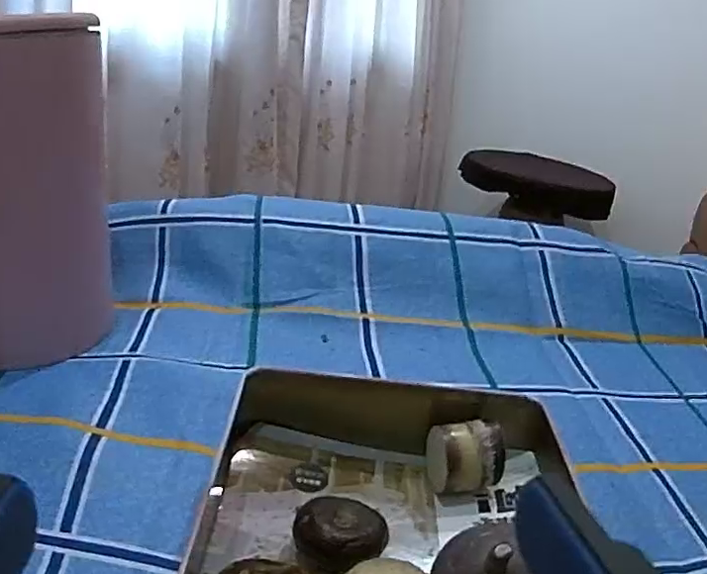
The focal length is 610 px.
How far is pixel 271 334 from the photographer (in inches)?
16.06

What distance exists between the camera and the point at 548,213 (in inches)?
84.27

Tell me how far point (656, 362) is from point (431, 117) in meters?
2.154

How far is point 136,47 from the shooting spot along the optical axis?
44.27 inches

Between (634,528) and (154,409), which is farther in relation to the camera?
(154,409)

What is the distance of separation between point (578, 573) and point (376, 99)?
2.160 metres

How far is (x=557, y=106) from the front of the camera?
8.051ft

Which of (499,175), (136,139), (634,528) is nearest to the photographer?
(634,528)

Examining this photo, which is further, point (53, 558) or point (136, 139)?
point (136, 139)

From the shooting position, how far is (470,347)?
1.398ft

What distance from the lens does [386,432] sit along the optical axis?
29.5 cm

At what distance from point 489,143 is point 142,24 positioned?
1821 millimetres

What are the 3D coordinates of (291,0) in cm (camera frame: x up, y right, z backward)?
(75.0, -14.3, -145.3)

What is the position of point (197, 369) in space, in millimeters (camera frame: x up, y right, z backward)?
(-50, -94, -355)

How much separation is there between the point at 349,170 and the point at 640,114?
1.328m

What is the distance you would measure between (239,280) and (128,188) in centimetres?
88.3

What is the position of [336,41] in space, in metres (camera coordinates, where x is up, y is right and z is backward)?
(0.739, -0.037, -1.718)

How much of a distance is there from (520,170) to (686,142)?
84.3 centimetres

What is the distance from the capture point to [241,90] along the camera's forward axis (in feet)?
4.579

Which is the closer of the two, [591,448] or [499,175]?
[591,448]

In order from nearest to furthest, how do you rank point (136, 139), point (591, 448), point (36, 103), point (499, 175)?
point (36, 103) < point (591, 448) < point (136, 139) < point (499, 175)

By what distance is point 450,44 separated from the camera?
7.721ft

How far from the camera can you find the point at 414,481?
0.944 feet
